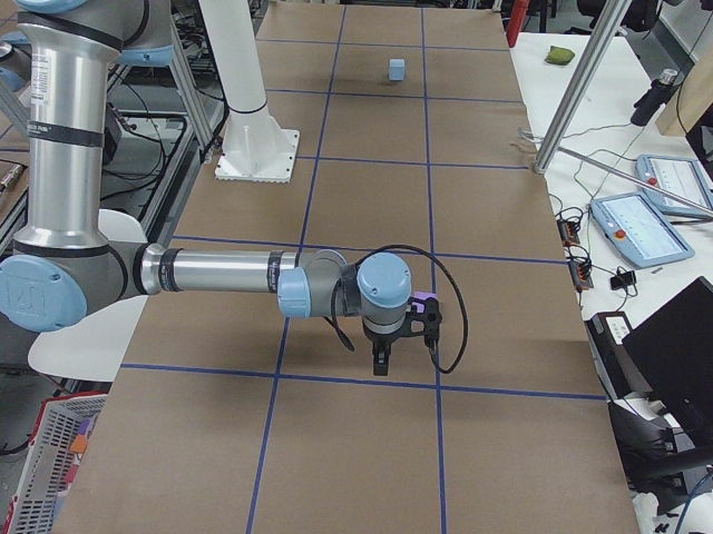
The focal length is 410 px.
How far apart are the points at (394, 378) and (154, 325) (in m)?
0.65
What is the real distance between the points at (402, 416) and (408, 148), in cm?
95.7
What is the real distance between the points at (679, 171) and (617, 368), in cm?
94.8
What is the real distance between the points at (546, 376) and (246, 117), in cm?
112.5
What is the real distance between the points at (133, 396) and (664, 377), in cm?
122.7
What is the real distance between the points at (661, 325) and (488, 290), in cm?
40.0
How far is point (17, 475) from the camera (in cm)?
152.5
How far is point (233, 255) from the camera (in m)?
0.73
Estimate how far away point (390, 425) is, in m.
0.95
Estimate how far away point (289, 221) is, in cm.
131.1
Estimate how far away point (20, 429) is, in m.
1.64
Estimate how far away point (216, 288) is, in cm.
73.0
